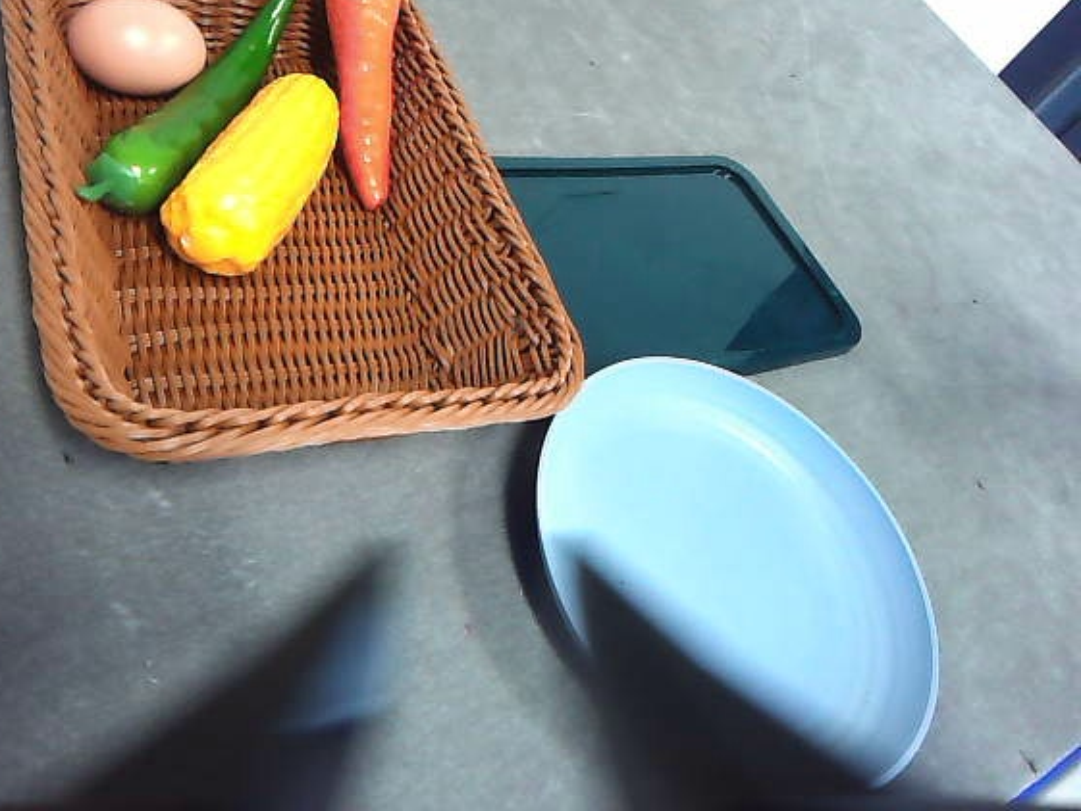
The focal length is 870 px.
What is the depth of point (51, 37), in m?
0.362
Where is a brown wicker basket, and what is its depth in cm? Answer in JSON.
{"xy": [407, 318], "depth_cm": 40.3}
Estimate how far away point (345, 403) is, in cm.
29.3
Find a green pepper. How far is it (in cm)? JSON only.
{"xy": [145, 156], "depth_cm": 34.9}
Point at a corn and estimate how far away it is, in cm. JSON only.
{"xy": [239, 199], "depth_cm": 33.8}
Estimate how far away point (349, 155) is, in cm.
42.3
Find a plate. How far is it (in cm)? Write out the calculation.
Position in the image: (706, 497)
Edges: (542, 457), (936, 640)
Size in pixels = sqrt((936 - 542)^2 + (640 - 457)^2) = 434 px
True size: about 19.4 cm
Distance from the camera = focal length * true size / size in pixels = 870 * 19.4 / 434 = 38.9 cm
